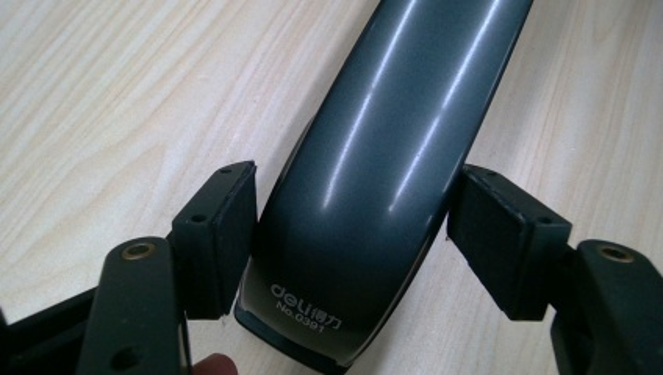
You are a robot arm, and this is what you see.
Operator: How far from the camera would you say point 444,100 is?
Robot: 92 mm
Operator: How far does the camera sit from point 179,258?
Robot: 72 mm
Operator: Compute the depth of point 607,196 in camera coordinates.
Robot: 157 mm
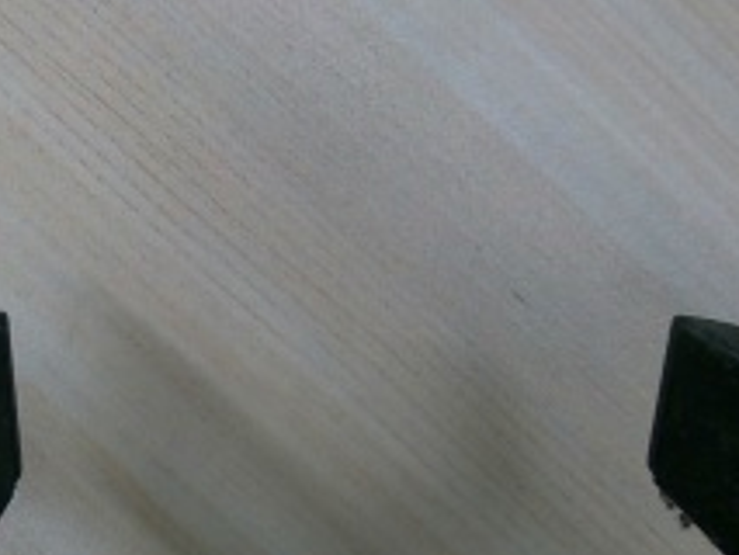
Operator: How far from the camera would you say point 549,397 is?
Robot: 126 mm
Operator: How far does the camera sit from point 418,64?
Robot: 128 mm
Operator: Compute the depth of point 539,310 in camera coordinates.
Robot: 127 mm
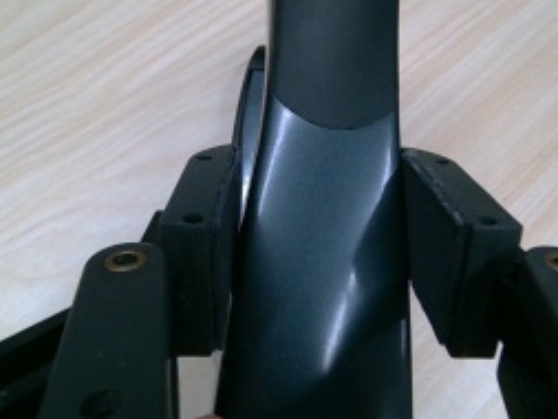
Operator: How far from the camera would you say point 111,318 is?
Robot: 63 mm
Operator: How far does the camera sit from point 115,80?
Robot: 210 mm
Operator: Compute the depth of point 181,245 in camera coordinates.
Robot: 79 mm
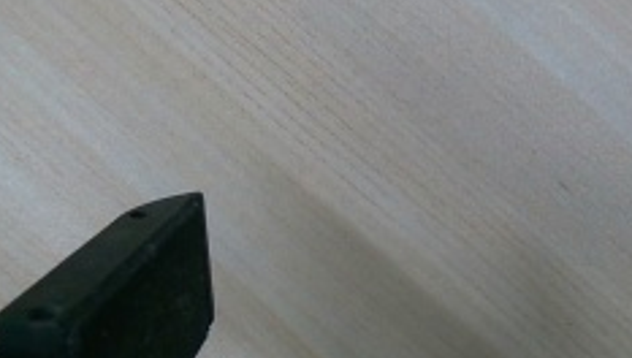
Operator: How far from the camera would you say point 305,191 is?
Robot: 131 mm
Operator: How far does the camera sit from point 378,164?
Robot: 129 mm
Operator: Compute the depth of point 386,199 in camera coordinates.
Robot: 128 mm
